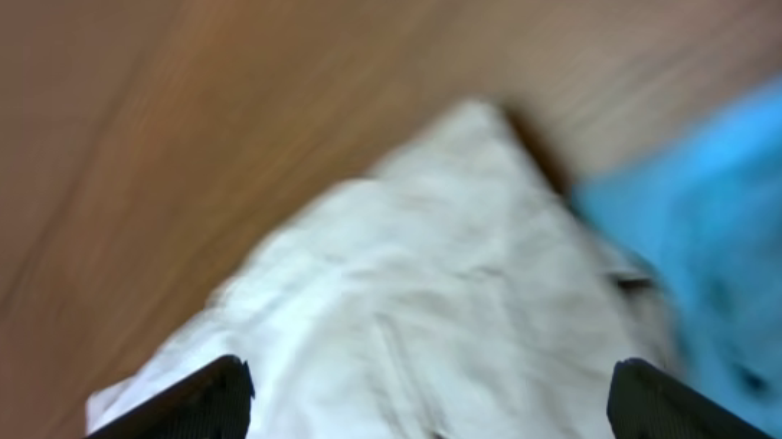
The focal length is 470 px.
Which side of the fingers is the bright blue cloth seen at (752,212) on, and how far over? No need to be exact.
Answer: Something like 12 cm to the right.
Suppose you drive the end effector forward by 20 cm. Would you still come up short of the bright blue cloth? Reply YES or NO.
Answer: NO
